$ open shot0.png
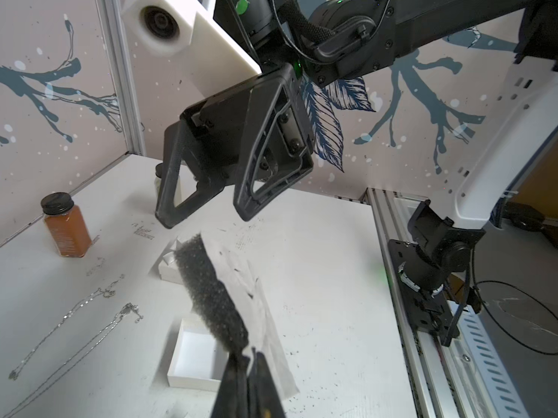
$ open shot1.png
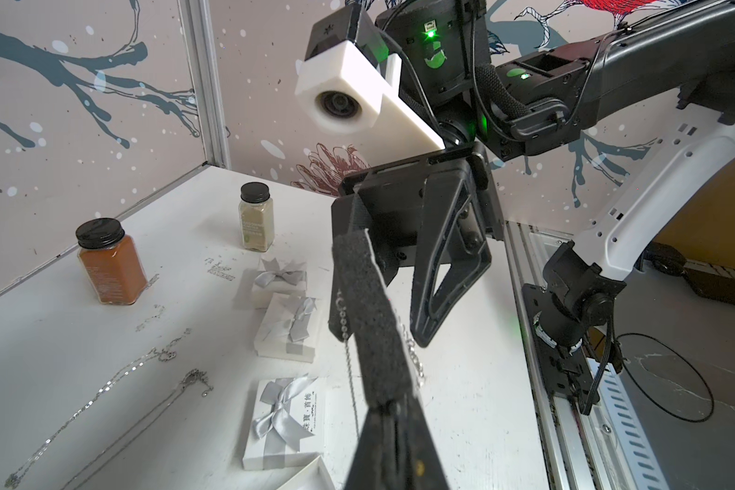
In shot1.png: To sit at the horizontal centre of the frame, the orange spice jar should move right.
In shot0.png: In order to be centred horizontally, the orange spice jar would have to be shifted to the right.
